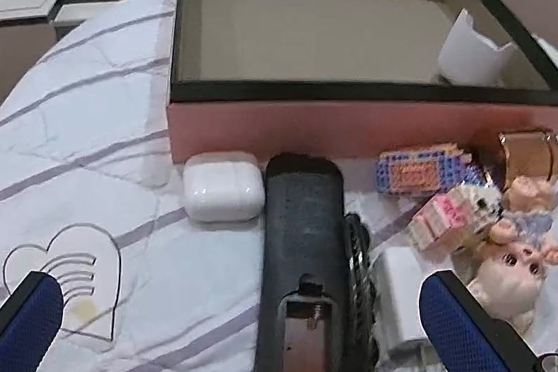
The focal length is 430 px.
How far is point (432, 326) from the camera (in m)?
0.098
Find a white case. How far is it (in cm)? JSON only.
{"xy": [222, 185], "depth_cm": 22.5}
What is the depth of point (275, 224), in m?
0.218
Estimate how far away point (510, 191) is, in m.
0.196
